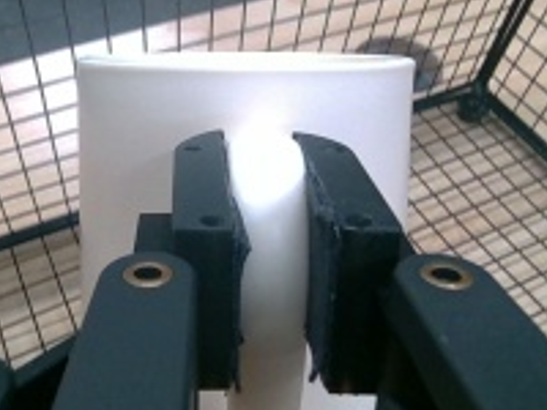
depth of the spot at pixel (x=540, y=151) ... 30.5 cm
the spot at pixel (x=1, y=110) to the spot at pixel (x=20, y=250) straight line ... 9.1 cm
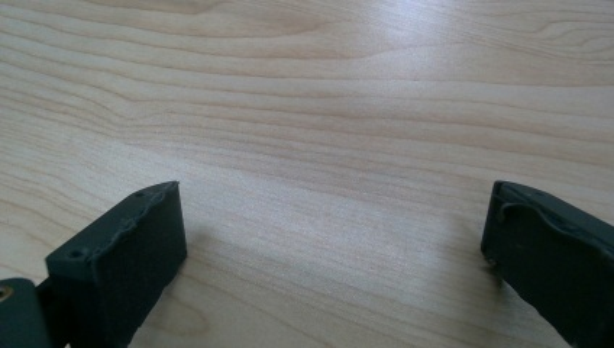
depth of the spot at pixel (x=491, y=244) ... 8.0 cm
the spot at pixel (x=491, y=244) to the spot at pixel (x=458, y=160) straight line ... 3.8 cm
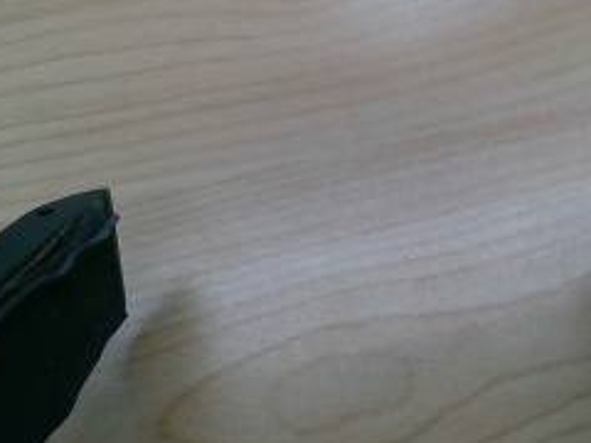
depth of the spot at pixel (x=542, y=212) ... 11.3 cm
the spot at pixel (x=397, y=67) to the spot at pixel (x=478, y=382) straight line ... 7.8 cm
